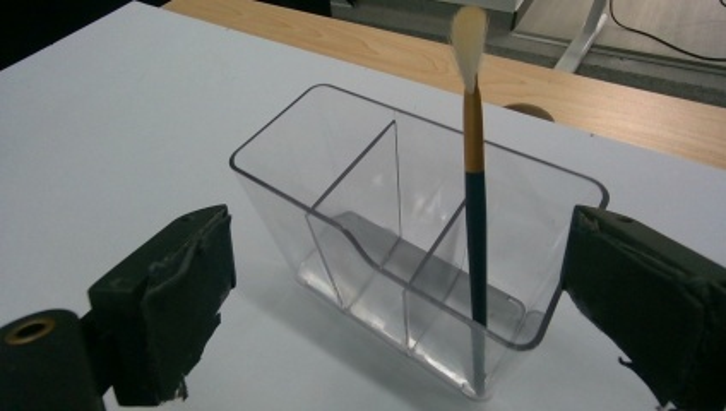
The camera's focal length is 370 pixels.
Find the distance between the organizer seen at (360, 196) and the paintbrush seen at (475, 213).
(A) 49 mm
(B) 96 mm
(A) 49 mm
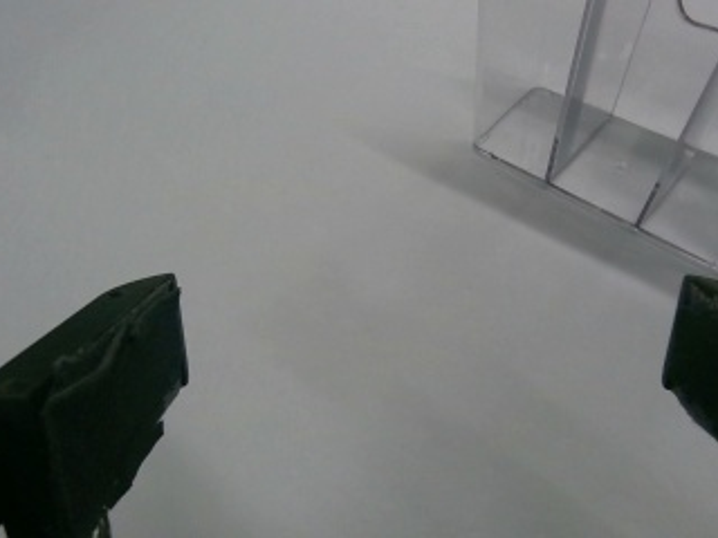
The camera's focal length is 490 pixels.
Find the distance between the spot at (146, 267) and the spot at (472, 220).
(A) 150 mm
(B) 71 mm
(A) 150 mm
